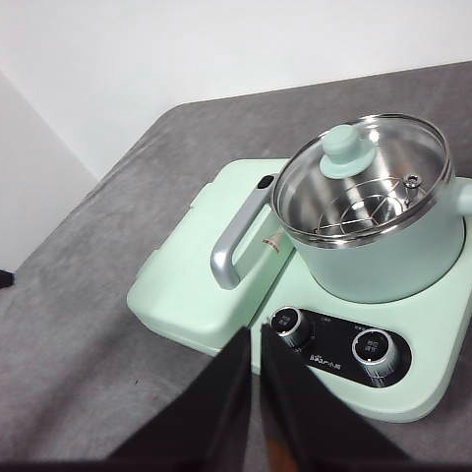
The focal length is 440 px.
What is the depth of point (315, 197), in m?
0.416
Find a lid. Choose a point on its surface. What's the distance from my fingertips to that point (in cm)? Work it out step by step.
Where the fingertips would meet: pixel (257, 341), depth ≈ 12.3 cm
Lid: pixel (360, 182), depth ≈ 38.5 cm
Ahead = object depth − fingertip depth = 38.5 − 12.3 = 26.2 cm
Right of the fingertips ≈ 9.1 cm
Down from the fingertips ≈ -7.5 cm
Total distance = √(ahead² + right² + down²) = √(26.2² + 9.1² + (-7.5)²) = 28.7 cm
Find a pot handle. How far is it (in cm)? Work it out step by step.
Location: (224, 272)
Opposite edges: (219, 283), (253, 189)
Size in the image = √((253 − 219)² + (283 − 189)²) = 100 px
Physical size ≈ 10.8 cm
Depth = focal length × physical size / size in the image = 440 × 10.8 / 100 = 47.5 cm
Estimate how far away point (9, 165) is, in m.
1.481
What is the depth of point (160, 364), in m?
0.542
